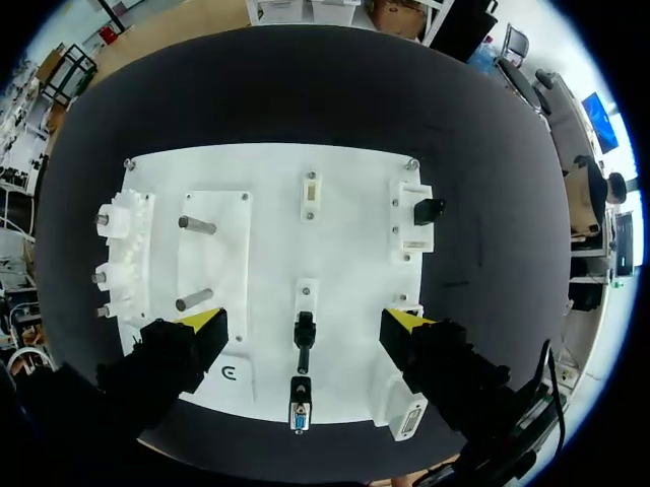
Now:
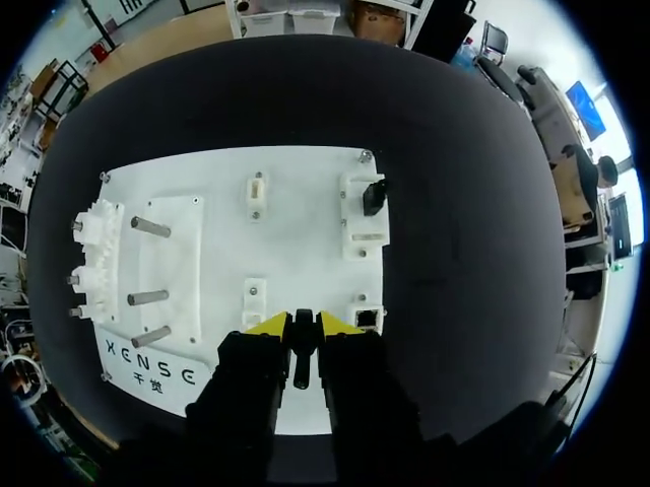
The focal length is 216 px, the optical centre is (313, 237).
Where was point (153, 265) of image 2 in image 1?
[194, 262]
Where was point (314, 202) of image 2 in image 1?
[365, 206]
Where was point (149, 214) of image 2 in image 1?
[190, 208]
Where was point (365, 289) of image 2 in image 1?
[405, 290]
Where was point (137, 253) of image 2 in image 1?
[173, 248]
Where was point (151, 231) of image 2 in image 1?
[196, 229]
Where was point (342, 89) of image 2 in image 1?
[386, 91]
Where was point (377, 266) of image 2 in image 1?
[417, 269]
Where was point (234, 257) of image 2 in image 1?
[285, 256]
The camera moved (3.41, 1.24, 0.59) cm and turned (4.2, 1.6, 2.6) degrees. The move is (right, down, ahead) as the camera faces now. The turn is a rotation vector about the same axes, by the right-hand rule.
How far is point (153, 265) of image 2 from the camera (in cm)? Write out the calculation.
Same point in image 1: (194, 262)
Lens distortion: too large to triangulate
Estimated depth ≈ 14.0 cm
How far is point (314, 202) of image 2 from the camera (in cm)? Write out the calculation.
Same point in image 1: (365, 206)
Lens distortion: small
With the camera's turn undone = (365, 206) rotated by (-4.2, -1.6, -2.6) degrees = (357, 220)
Parallax in x = 357 − 314 = 43 px
Pixels from centre = 357 − 313 = 44 px
Depth = (focal length × move right − pixels from centre × move ahead) ÷ parallax = (216 × 3.41 − 44 × 0.59) ÷ 43 = (736.56 − 25.96) ÷ 43 = 710.6 ÷ 43 = 16.5 cm
